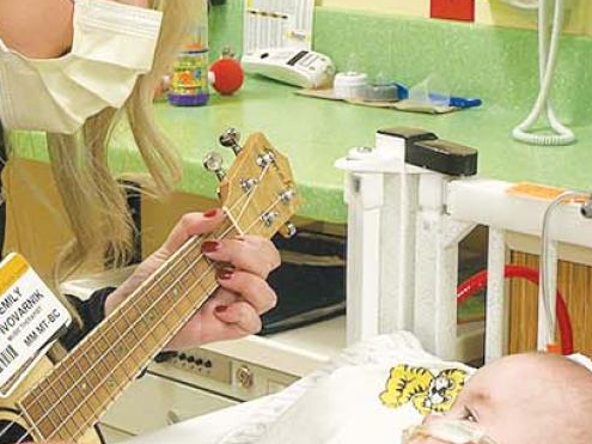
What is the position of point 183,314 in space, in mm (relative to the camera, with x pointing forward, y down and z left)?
(1598, 84, 102)

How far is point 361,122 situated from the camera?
2.56m

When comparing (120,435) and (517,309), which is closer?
(517,309)

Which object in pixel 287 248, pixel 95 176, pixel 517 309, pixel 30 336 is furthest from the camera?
pixel 287 248

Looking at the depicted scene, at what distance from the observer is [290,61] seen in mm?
2803

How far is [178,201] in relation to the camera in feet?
8.48

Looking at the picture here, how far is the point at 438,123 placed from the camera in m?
2.55

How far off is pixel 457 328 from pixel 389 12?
0.88 meters

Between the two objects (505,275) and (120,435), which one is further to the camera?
(120,435)

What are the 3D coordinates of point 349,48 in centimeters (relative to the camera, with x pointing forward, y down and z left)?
(279, -27, -8)

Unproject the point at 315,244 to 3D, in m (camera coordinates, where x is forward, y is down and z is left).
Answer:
(2.48, 0.03, -0.03)

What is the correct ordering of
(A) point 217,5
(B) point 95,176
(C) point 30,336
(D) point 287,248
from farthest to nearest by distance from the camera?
(A) point 217,5 → (D) point 287,248 → (B) point 95,176 → (C) point 30,336

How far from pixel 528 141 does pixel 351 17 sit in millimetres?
465

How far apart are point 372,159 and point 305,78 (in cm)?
104

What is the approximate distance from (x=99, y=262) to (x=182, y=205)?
2.76 feet

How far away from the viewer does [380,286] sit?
1.78 m

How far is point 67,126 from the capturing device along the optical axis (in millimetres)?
1504

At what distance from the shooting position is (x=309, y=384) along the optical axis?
173 centimetres

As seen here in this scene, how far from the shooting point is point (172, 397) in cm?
232

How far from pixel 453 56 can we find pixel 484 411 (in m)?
1.21

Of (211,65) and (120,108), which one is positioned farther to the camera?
(211,65)

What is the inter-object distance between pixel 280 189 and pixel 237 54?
1.29 metres

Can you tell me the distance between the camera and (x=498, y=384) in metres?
1.55
